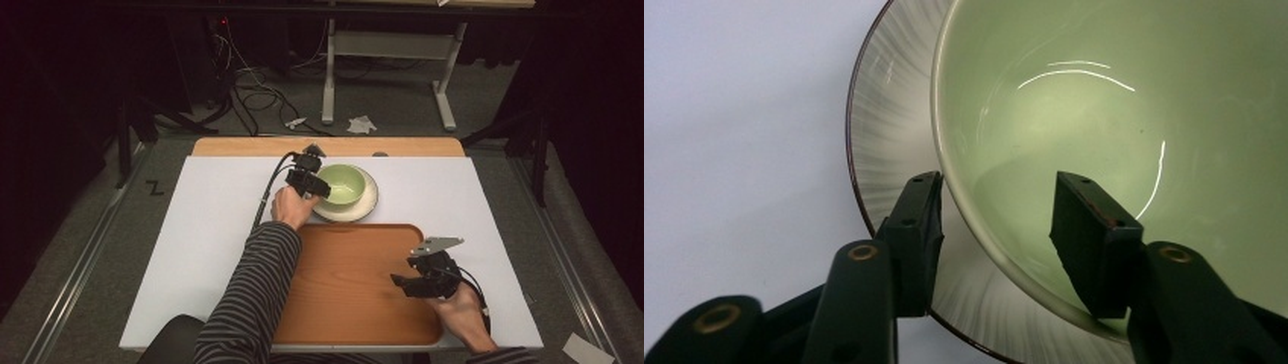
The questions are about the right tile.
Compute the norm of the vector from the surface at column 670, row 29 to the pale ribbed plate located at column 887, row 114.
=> 10.4 cm
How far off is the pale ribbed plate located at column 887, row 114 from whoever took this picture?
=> 13.0 cm
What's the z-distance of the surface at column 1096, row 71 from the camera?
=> 14.6 cm
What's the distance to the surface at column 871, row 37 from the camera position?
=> 12.1 cm
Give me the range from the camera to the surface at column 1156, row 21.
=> 13.2 cm
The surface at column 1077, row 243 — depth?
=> 8.2 cm
